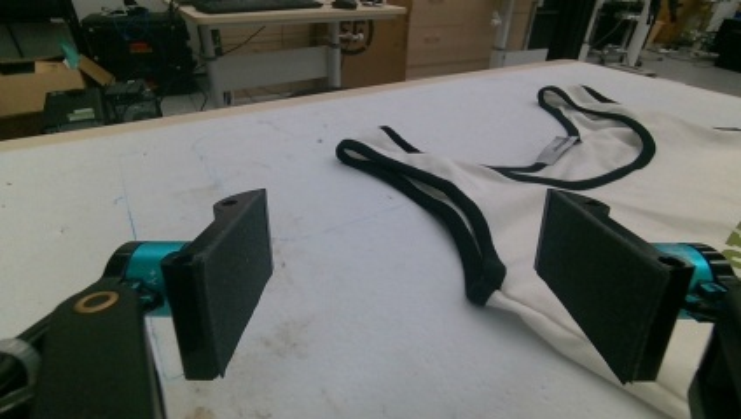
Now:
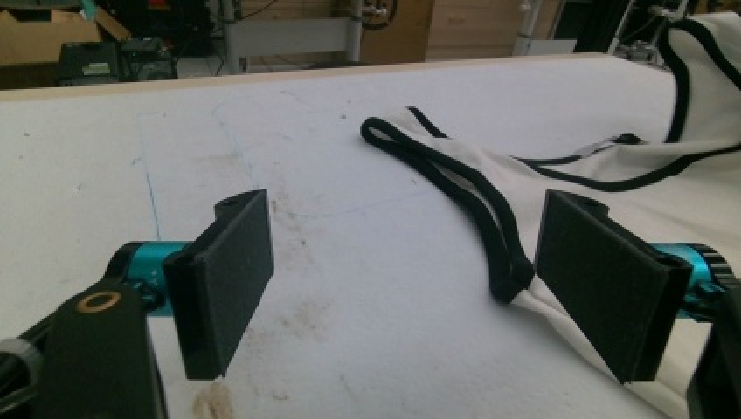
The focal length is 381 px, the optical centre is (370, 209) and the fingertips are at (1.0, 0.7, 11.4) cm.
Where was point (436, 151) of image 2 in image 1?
[408, 166]
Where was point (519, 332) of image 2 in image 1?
[495, 332]
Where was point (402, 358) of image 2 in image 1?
[382, 367]
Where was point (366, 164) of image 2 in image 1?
[342, 185]
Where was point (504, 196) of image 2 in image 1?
[476, 203]
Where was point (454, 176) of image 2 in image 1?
[427, 189]
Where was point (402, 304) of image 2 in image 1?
[381, 315]
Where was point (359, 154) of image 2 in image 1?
[335, 175]
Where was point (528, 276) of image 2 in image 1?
[499, 278]
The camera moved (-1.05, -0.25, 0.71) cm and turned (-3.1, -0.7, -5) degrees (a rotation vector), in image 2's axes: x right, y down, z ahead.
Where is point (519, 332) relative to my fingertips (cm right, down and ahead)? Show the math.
Match in image 1: (495, 332)
Lens distortion: small
With the camera's turn undone = (495, 332) rotated by (3.1, 0.7, 5) degrees = (488, 320)
Shift in x = 488 - 519 = -31 px
Pixels from centre = 488 - 370 = 118 px
Depth = (focal length × move right - pixels from centre × move ahead) / shift = (381 × (-1.05) - 118 × 0.71) / (-31) = (-400.05 - 83.78) / (-31) = -483.83 / (-31) = 15.6 cm
Right of the camera = (x - centre x) × depth / focal length = (519 - 370) × 15.6 / 381 = 6.1 cm
Down from the camera = (y - centre y) × depth / focal length = (332 - 209) × 15.6 / 381 = 5.0 cm
From the fingertips = (right, down, depth) - fingertips = (6.1, 5.0, 15.6) - (1.0, 0.7, 11.4) = (5.1, 4.3, 4.2) cm
Between the fingers? no
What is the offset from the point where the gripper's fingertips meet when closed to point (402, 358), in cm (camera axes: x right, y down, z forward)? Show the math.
Match in image 1: (382, 367)
Lens distortion: small
With the camera's turn undone = (382, 367) rotated by (3.1, 0.7, 5) degrees = (374, 344)
Shift in x = 374 - 402 = -28 px
Pixels from centre = 374 - 370 = 4 px
Depth = (focal length × move right - pixels from centre × move ahead) / shift = (381 × (-1.05) - 4 × 0.71) / (-28) = (-400.05 - 2.84) / (-28) = -402.89 / (-28) = 14.4 cm
Right of the camera = (x - centre x) × depth / focal length = (402 - 370) × 14.4 / 381 = 1.2 cm
Down from the camera = (y - centre y) × depth / focal length = (358 - 209) × 14.4 / 381 = 5.6 cm
From the fingertips = (right, down, depth) - fingertips = (1.2, 5.6, 14.4) - (1.0, 0.7, 11.4) = (0.2, 4.9, 3.0) cm
Between the fingers? no
